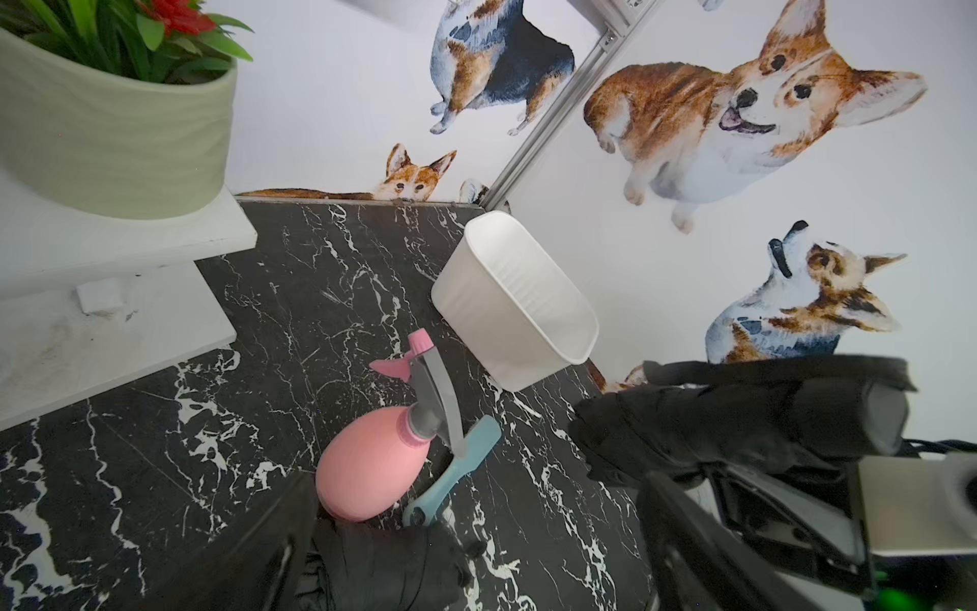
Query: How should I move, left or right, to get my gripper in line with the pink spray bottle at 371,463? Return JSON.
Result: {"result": "left"}
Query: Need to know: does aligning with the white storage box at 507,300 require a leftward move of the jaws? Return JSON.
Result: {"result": false}
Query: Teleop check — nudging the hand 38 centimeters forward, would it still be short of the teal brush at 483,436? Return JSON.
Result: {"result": false}
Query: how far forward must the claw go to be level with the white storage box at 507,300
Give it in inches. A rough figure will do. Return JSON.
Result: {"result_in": 13}
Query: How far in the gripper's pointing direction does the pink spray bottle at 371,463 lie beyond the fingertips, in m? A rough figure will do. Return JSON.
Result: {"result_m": 0.12}
